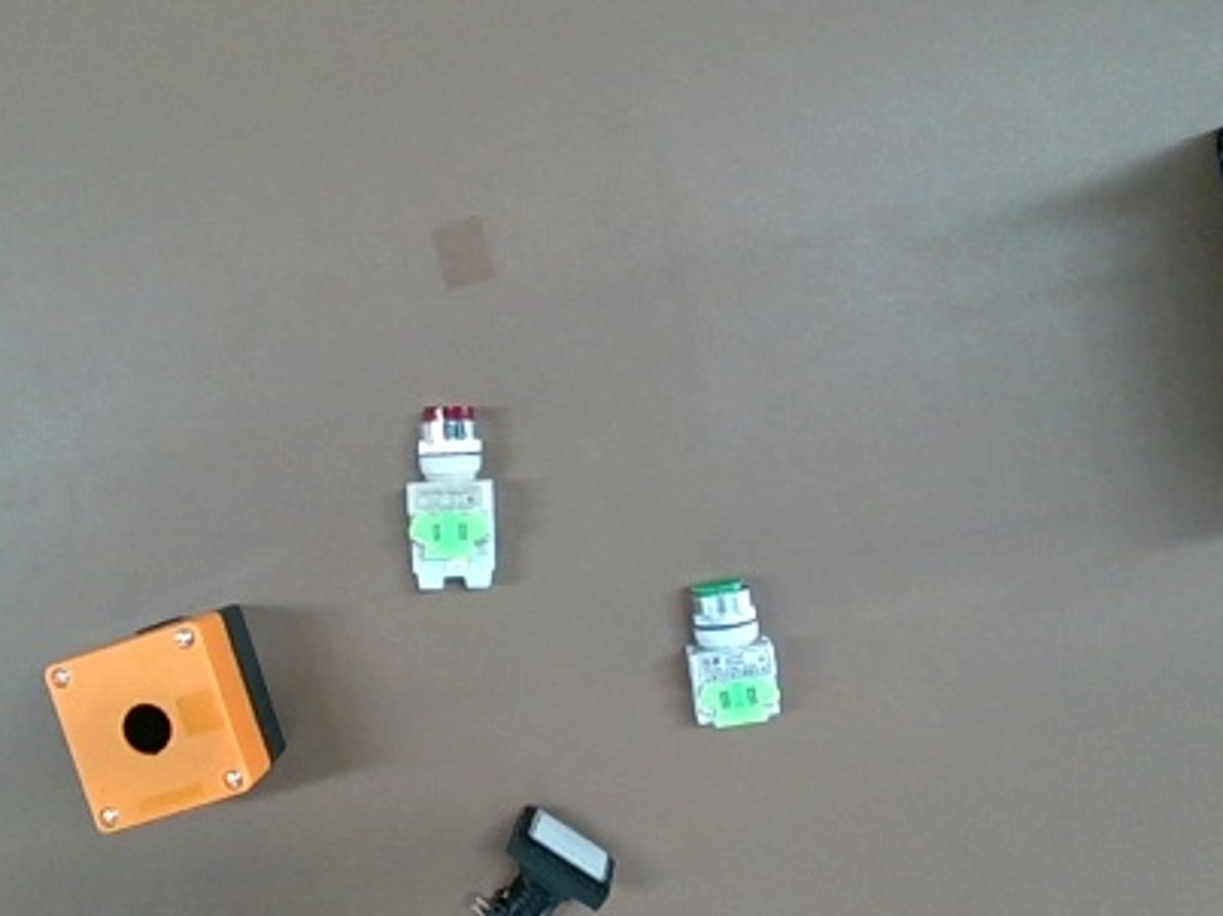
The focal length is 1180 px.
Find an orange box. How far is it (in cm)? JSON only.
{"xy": [165, 711], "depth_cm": 49.8}
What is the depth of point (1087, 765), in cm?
54.4
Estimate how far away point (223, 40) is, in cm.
53.8
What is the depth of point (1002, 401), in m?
0.53
